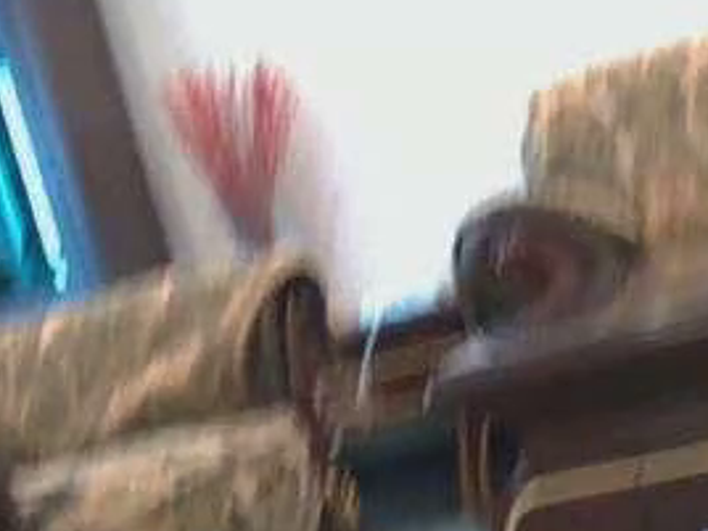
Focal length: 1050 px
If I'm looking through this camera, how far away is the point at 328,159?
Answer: 306.1cm
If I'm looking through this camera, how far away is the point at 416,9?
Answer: 296.6cm
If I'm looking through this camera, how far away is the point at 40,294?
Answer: 294.9cm
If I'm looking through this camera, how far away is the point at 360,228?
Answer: 303.8cm
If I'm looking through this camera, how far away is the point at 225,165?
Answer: 295.8cm
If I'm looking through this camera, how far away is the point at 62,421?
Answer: 158.8cm
